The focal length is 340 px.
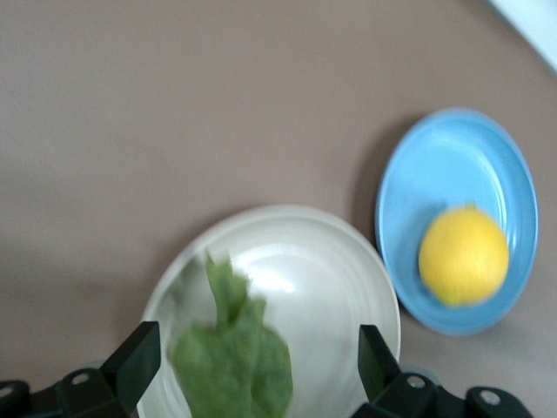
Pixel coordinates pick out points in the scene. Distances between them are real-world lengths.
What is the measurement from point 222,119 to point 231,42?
2.28 inches

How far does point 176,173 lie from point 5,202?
0.097 metres

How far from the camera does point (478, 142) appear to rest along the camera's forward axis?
313 millimetres

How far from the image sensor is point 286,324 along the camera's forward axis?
24.7 cm

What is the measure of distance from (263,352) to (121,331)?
99 millimetres

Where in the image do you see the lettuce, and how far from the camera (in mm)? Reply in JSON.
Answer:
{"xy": [234, 366], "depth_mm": 169}

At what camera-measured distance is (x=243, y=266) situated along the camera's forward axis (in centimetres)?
23.2

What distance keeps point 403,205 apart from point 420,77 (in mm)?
123

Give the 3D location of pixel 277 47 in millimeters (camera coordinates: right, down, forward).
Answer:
(-3, -126, 257)

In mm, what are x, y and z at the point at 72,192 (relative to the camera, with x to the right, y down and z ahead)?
(-128, -12, 205)

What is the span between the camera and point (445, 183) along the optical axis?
1.011 ft

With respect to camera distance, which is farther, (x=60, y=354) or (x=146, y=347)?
(x=60, y=354)

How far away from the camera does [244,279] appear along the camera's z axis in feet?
0.633

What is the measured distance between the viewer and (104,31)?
21.3 centimetres

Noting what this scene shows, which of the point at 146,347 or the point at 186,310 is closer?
the point at 146,347

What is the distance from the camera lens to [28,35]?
198mm

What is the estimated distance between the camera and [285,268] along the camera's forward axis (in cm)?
24.7

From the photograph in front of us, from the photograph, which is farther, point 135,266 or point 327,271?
point 327,271
